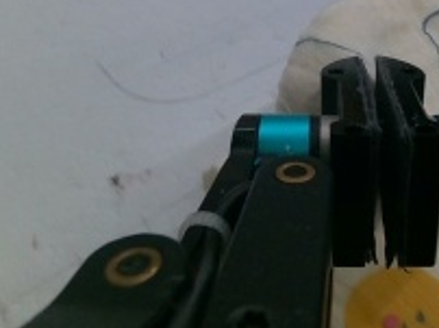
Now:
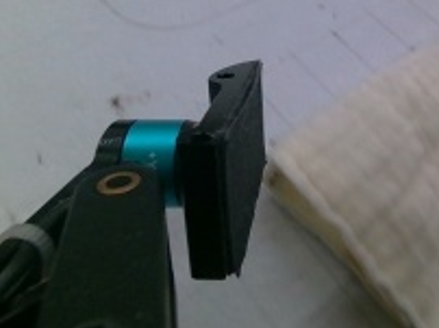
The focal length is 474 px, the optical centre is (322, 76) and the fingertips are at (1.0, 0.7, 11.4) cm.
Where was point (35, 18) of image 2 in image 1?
[36, 90]
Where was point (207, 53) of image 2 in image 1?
[208, 127]
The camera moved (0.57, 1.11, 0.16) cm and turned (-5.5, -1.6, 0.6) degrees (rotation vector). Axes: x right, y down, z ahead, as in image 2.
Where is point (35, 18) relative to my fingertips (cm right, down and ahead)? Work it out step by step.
Same point in image 1: (36, 90)
Lens distortion: small
With the camera's turn undone = (36, 90) rotated by (5.5, 1.6, -0.6) degrees = (53, 47)
Parallax in y = 47 − 18 = 29 px
Pixels from centre = 47 − 76 = -29 px
Depth = (focal length × move down − pixels from centre × move ahead) / parallax = (474 × 1.11 − (-29) × 0.16) / 29 = (526.14 − (-4.64)) / 29 = 530.78 / 29 = 18.3 cm
Right of the camera = (x − centre x) × depth / focal length = (35 − 322) × 18.3 / 474 = -11.1 cm
Down from the camera = (y − centre y) × depth / focal length = (18 − 76) × 18.3 / 474 = -2.2 cm
Offset = (right, down, depth) − fingertips = (-11.1, -2.2, 18.3) − (1.0, 0.7, 11.4) = (-12.1, -2.9, 6.9) cm
Is that point where the fingertips would close? no
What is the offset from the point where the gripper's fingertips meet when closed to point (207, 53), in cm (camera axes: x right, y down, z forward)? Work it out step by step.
Same point in image 1: (208, 127)
Lens distortion: small
With the camera's turn undone = (208, 127) rotated by (5.5, 1.6, -0.6) degrees = (223, 82)
Parallax in y = 82 − 53 = 29 px
Pixels from centre = 82 − 76 = 6 px
Depth = (focal length × move down − pixels from centre × move ahead) / parallax = (474 × 1.11 − 6 × 0.16) / 29 = (526.14 − 0.96) / 29 = 525.18 / 29 = 18.1 cm
Right of the camera = (x − centre x) × depth / focal length = (207 − 322) × 18.1 / 474 = -4.4 cm
Down from the camera = (y − centre y) × depth / focal length = (53 − 76) × 18.1 / 474 = -0.9 cm
Offset = (right, down, depth) − fingertips = (-4.4, -0.9, 18.1) − (1.0, 0.7, 11.4) = (-5.4, -1.6, 6.7) cm
Is that point where the fingertips would close? no
